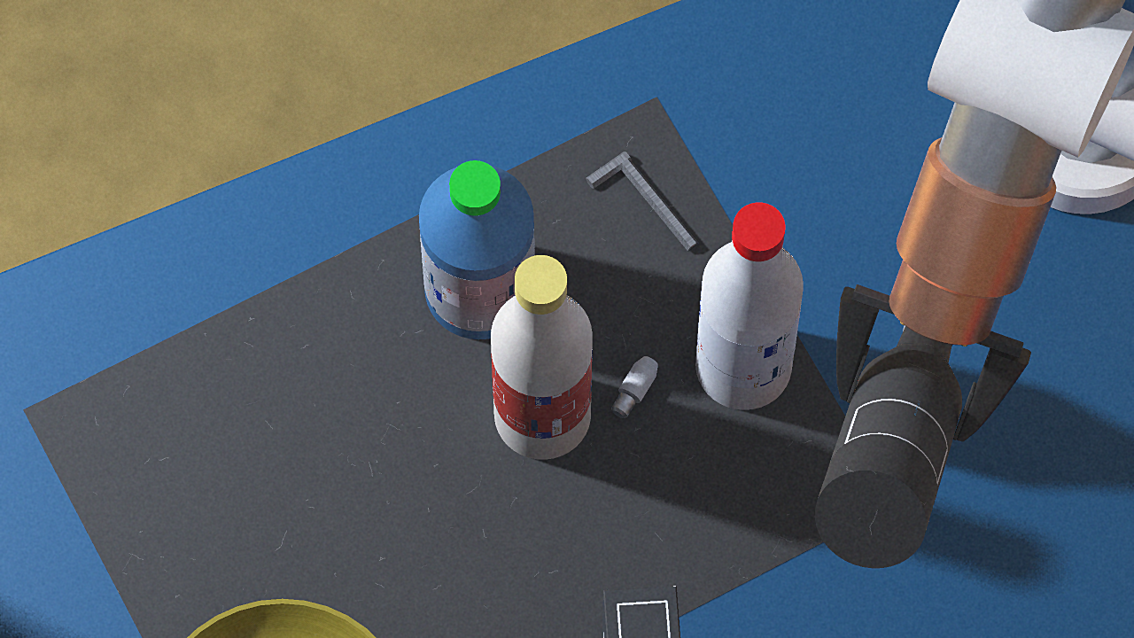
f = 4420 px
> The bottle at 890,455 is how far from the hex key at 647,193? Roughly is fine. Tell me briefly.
~0.5 m
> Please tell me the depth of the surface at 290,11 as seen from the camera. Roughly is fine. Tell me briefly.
Close to 3.7 m.
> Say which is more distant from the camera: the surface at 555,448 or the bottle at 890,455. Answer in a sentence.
I think the surface at 555,448.
